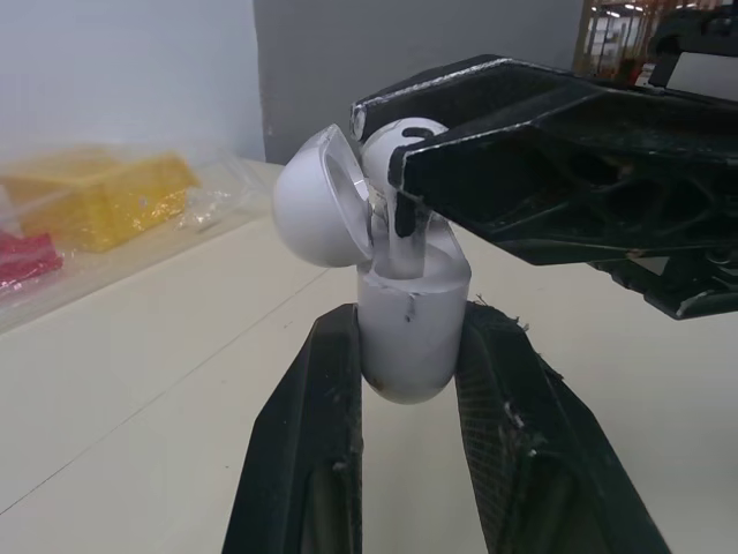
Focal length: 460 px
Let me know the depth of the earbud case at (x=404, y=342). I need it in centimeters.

7.7

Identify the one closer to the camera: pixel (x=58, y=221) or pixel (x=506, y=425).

pixel (x=506, y=425)

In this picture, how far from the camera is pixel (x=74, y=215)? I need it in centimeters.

41.6

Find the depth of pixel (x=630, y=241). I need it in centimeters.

7.0

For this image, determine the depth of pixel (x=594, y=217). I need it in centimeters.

6.9

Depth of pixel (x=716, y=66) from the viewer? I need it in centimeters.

8.2

